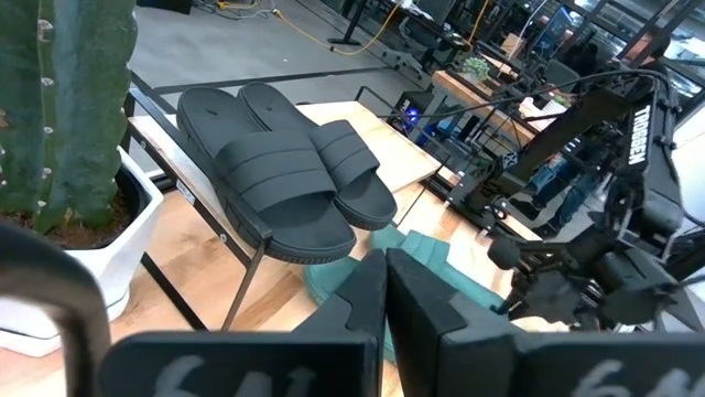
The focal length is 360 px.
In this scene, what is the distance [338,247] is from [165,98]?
219.9 centimetres

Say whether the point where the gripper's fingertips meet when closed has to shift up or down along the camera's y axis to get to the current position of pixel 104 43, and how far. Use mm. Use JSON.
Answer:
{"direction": "up", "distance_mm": 114}

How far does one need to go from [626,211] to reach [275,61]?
10.630 ft

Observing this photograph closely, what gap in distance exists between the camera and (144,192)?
0.304m

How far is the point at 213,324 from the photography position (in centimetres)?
38.7

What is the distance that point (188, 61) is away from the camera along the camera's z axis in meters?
2.509

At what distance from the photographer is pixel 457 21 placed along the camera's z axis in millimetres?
3975

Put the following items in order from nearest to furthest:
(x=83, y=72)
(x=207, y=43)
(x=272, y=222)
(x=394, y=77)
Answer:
(x=83, y=72) < (x=272, y=222) < (x=207, y=43) < (x=394, y=77)

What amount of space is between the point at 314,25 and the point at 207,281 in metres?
4.642

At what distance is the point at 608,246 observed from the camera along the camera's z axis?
0.451 metres

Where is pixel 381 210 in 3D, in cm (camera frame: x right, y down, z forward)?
(2.9, 0.8, 38.5)

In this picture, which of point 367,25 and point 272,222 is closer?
point 272,222

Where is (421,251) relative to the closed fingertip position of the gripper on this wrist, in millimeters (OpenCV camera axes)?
(102, 64, 492)

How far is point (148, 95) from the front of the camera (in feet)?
6.667

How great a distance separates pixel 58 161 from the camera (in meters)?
0.231

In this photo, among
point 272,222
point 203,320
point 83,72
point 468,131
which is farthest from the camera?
point 468,131

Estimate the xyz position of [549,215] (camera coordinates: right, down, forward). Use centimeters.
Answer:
(171.1, 11.7, 312.5)

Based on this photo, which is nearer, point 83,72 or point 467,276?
point 83,72

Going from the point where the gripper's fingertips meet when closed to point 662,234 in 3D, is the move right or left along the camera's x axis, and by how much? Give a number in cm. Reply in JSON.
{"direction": "right", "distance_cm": 36.4}

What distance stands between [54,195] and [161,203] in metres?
0.075

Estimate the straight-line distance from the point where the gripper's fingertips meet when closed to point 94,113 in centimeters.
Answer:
23.1

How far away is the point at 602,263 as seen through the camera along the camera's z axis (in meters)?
0.448

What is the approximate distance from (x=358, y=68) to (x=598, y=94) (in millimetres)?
3843

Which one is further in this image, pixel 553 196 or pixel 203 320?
pixel 553 196

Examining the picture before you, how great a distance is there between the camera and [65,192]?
250 millimetres

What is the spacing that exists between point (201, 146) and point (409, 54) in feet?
15.574

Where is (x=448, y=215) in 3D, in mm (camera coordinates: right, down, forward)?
(216, 30, 819)
